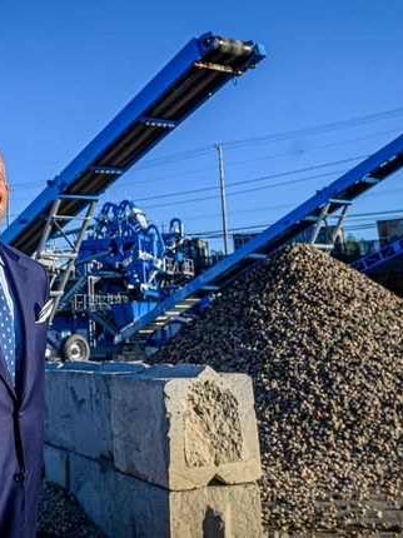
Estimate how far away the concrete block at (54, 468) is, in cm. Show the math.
Edge pixels: (56, 447), (56, 484)
True size ~ 29.6 cm
Size in pixels = 484 - 447 = 37 px
Focal length ~ 600 px
Distance from the camera = focal length * true size / size in pixels = 600 * 29.6 / 37 = 480.0 cm
